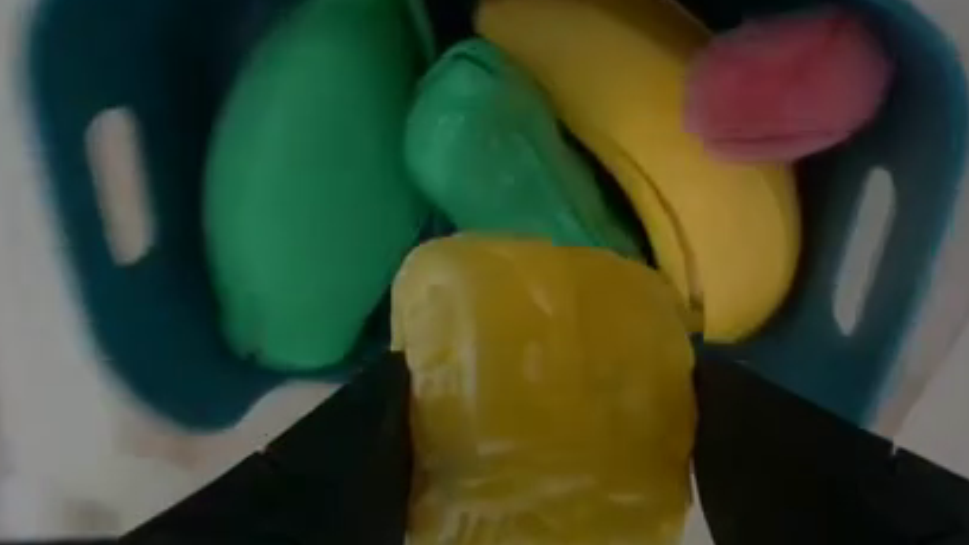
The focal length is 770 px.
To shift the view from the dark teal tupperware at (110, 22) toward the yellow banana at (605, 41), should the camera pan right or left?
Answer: right
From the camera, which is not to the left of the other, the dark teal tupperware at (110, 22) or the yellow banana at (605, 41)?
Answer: the yellow banana
